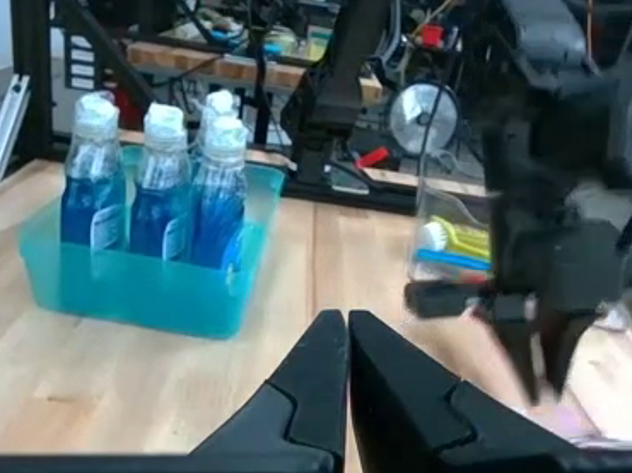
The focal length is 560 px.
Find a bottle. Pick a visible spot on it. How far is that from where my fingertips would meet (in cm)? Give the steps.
Where the fingertips would meet: at (359, 344), depth ≈ 10.9 cm
Bottle: at (161, 226), depth ≈ 41.3 cm
Ahead = object depth - fingertip depth = 41.3 - 10.9 = 30.4 cm
Right of the fingertips ≈ -11.7 cm
Down from the fingertips ≈ -3.5 cm
Distance = √(ahead² + right² + down²) = √(30.4² + (-11.7)² + (-3.5)²) = 32.8 cm
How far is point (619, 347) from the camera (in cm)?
52.7
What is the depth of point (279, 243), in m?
0.621
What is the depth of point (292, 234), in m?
0.649
